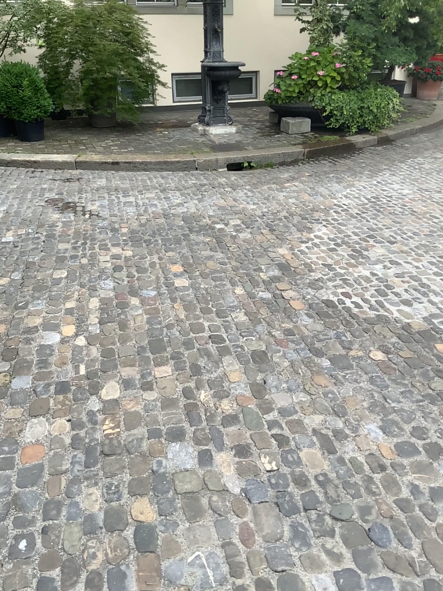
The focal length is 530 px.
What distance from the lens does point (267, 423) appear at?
2.33 meters

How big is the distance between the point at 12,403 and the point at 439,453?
6.06ft

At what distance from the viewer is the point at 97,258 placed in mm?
3986

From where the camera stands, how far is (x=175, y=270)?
381cm

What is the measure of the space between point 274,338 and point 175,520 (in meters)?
1.32

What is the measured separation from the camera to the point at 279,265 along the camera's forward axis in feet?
12.8

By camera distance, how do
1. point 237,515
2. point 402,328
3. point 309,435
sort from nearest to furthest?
point 237,515
point 309,435
point 402,328

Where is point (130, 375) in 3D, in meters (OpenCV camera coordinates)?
(-0.45, 0.40, 2.65)

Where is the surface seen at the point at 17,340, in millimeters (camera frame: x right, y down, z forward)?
(-1108, 245, 2902)

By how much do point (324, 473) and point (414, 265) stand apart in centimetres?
228

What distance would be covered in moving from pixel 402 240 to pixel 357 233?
38 cm

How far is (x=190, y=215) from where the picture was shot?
195 inches

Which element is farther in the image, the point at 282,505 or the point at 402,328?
the point at 402,328

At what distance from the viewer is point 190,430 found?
7.51 ft

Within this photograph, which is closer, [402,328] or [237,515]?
[237,515]

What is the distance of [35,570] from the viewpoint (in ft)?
5.56

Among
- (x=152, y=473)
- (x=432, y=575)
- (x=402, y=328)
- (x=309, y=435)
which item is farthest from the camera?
(x=402, y=328)

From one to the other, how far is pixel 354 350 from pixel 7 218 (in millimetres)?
3506

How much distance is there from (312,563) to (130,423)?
962 mm

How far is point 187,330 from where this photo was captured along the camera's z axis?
3059mm

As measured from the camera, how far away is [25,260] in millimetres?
3925

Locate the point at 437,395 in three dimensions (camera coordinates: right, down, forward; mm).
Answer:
(1020, 472, 2519)
